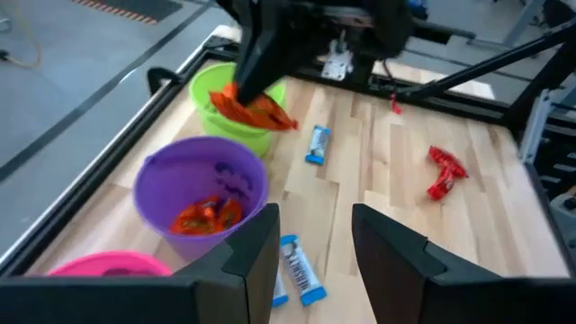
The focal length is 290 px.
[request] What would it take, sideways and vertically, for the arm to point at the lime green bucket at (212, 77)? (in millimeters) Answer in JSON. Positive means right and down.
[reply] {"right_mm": -142, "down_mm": -26}
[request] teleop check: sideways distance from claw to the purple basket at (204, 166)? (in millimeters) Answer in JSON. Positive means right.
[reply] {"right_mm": -131}
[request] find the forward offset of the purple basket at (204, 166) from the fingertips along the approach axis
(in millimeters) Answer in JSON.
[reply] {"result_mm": 283}
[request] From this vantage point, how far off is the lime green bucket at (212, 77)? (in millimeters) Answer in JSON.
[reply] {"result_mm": 488}
